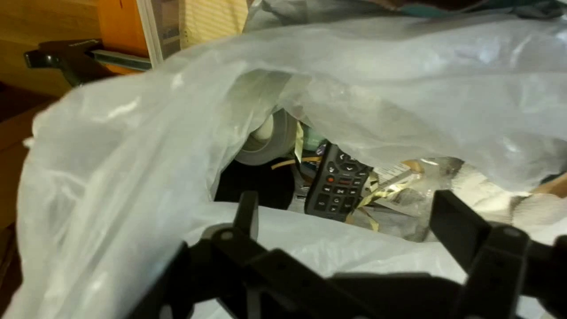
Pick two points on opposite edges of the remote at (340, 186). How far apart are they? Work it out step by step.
Physical size ≈ 4.8 cm
Opposite edges: (314, 176), (361, 194)
Apparent size = √((361 − 314)² + (194 − 176)²) = 50 px
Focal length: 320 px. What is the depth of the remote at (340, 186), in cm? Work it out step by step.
Depth = focal length × physical size ÷ apparent size = 320 × 4.8 ÷ 50 = 30.7 cm
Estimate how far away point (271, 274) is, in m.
0.088
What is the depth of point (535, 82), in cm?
14.6
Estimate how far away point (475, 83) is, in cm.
15.2
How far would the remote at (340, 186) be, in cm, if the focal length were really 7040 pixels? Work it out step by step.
Depth = focal length × physical size ÷ apparent size = 7040 × 4.8 ÷ 50 = 675.8 cm
